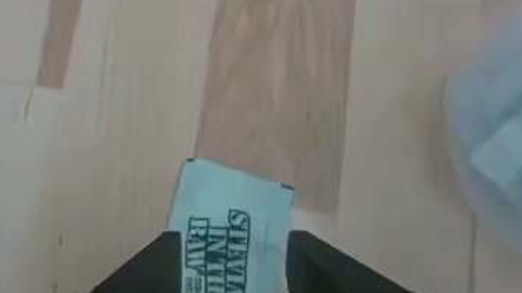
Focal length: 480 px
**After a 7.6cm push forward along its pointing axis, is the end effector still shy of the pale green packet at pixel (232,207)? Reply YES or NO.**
NO

